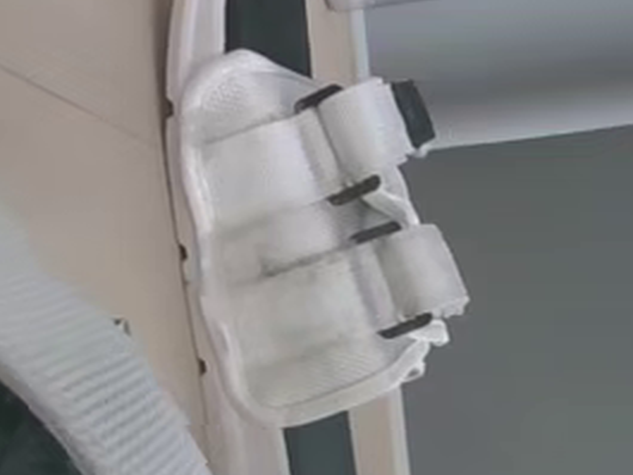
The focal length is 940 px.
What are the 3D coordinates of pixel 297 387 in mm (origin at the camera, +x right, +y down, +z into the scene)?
(-5, 43, 267)

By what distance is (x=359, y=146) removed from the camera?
0.261 meters

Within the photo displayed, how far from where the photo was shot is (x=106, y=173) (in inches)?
9.45

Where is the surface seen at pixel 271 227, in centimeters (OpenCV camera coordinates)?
(-1.2, -0.2, 26.1)

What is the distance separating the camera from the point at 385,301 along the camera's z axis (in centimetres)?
26.6

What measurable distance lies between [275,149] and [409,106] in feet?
0.270

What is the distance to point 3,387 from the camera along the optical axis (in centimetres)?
7.4

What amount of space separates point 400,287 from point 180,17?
0.096 metres

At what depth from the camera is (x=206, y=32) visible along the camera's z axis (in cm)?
26.4

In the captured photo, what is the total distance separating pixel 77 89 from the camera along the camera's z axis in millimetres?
233

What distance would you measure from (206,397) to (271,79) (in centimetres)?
9.2

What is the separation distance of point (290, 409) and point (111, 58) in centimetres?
10.8

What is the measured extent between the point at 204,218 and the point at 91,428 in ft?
0.620

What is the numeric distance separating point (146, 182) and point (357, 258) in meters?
0.062

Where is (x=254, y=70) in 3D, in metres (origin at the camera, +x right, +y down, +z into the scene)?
(-0.017, -0.045, 0.263)

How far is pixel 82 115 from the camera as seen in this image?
234 mm

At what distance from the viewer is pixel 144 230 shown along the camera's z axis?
255 millimetres

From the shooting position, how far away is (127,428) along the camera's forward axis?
78mm
